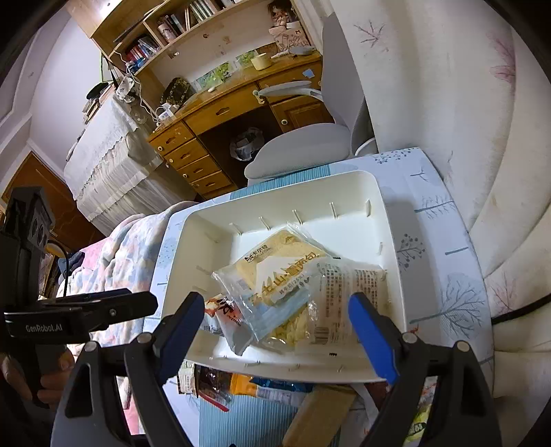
1. From the camera, how far is the loose snacks at (241,382) (centimetres)? Number only.
23.9
2. Tell me how far into the scene the point at (284,406) sits, measured from the camera. (Unit: centimetres) Number only.
21.5
3. Hey, which is nearer the camera, the point at (202,124) or the point at (216,178)?
point at (202,124)
4. Please estimate how far the point at (284,406) lies from the loose snacks at (241,382). (Unit: centimetres) Number only.
6.8
5. What's the length of the vector from the point at (215,341) to the point at (127,334) (centimetres)? Number only.
50.7
6. Less than 70 centimeters from the camera: is that where the point at (215,341) is? Answer yes or no.
yes
